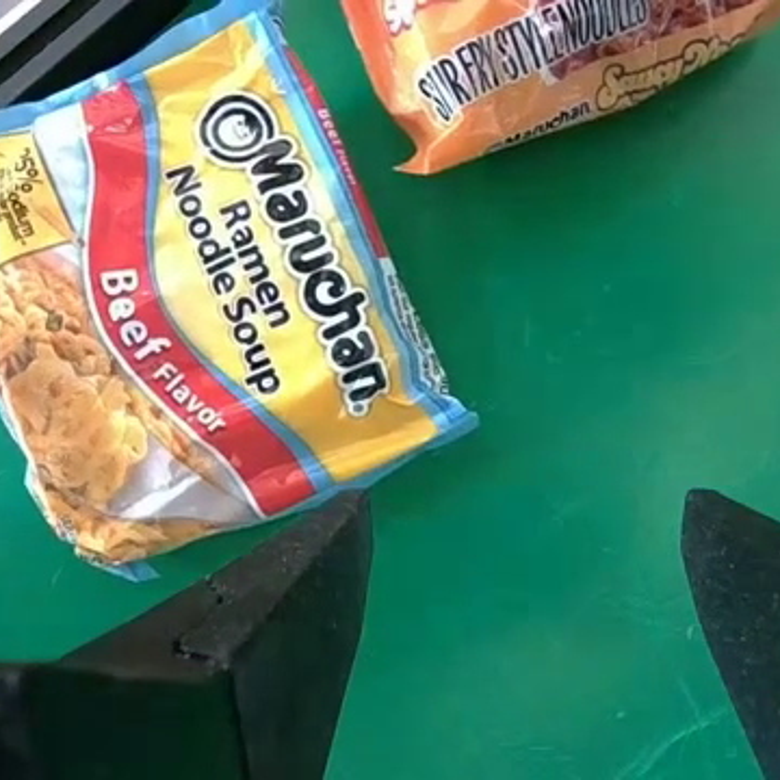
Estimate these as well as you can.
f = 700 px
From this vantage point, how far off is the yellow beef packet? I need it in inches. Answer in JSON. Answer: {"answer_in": 7.3}
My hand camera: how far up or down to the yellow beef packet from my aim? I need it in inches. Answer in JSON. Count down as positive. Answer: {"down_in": -0.6}
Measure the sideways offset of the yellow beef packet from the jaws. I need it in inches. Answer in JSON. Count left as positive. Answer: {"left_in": 3.4}
